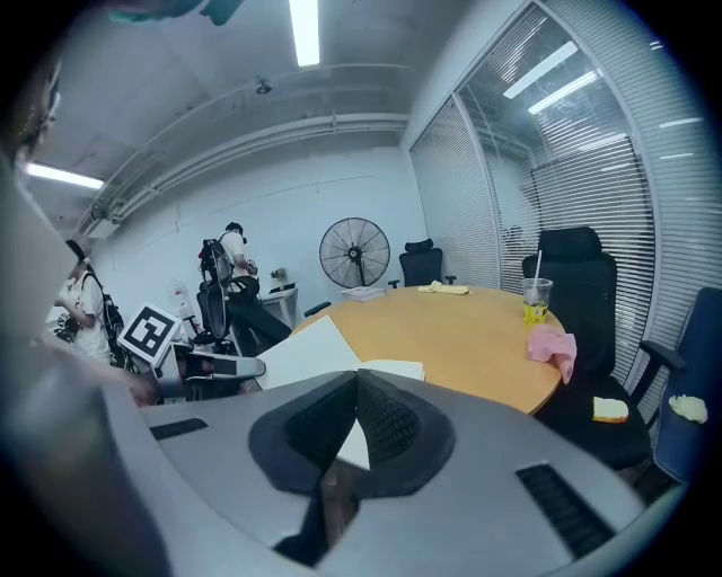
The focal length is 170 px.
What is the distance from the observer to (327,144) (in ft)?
6.986

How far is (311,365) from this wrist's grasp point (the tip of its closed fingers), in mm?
162

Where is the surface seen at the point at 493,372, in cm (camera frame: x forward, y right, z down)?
(26.1, 26.4, 17.1)

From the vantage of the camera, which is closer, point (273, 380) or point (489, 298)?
point (273, 380)

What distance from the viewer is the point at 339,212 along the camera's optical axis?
7.411 ft

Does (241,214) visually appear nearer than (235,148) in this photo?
No

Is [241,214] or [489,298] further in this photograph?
[241,214]

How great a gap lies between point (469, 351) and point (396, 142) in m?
3.041

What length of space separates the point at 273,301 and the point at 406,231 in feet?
6.412

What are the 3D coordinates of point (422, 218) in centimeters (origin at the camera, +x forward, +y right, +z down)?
(223.8, 90.1, -95.6)

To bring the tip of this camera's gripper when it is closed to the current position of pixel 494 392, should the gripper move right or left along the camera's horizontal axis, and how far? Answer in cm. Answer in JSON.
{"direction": "right", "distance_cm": 24.0}

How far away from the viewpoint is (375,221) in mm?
2284

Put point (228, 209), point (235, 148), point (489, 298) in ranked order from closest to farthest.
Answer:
1. point (489, 298)
2. point (235, 148)
3. point (228, 209)

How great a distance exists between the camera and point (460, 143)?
113.1cm

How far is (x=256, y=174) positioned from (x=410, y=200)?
7.653 ft

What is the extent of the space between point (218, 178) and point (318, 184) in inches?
68.00

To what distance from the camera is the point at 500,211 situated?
104.1 centimetres

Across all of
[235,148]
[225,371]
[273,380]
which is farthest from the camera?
[235,148]

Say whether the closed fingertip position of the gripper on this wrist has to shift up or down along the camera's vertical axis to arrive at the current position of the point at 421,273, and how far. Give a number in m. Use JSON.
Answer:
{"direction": "up", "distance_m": 0.193}

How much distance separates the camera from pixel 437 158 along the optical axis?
151.4 cm

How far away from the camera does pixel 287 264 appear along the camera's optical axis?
2.289 meters

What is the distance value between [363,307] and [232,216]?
8.416 feet

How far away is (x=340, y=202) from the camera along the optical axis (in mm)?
2244

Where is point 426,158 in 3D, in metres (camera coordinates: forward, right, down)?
(1.695, 0.822, -1.536)

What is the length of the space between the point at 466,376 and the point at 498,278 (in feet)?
4.254

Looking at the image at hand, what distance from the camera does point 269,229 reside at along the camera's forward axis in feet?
7.237

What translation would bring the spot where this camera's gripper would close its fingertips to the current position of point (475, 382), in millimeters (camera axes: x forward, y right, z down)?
(148, 224, 128)
